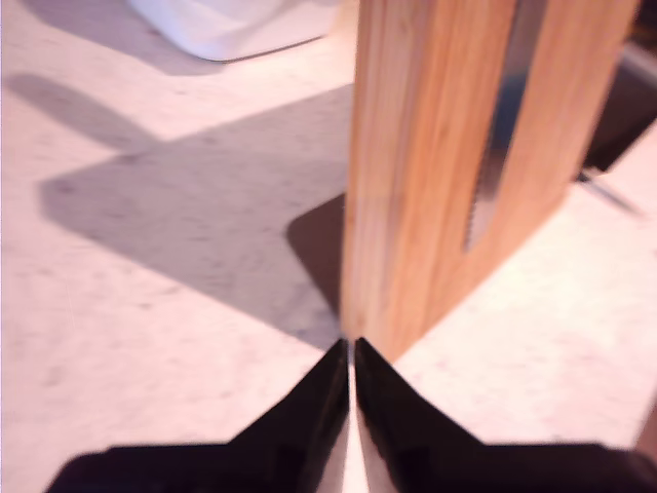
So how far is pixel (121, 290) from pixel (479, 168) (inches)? 8.3in.
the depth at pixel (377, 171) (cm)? 19.6cm.
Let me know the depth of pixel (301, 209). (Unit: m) 0.353m.
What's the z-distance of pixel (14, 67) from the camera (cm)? 34.4cm.
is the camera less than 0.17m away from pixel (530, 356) No.
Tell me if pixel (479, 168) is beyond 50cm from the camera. No.
